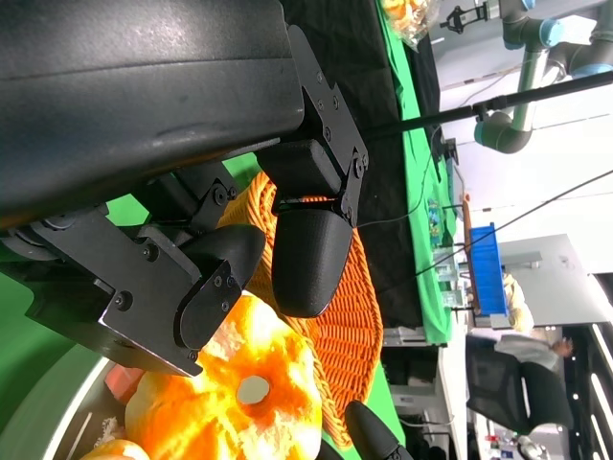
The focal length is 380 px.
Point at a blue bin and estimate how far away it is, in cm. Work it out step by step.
Position in the image: (484, 251)
Opposite edges: (481, 227), (493, 313)
Apparent size = √((493 − 481)² + (313 − 227)²) = 87 px
Physical size ≈ 25.7 cm
Depth = focal length × physical size / apparent size = 380 × 25.7 / 87 = 112.3 cm
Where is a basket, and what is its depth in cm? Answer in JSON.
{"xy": [343, 337], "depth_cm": 51.2}
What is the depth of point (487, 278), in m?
1.091
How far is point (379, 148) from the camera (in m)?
0.896
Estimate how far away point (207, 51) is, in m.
0.068
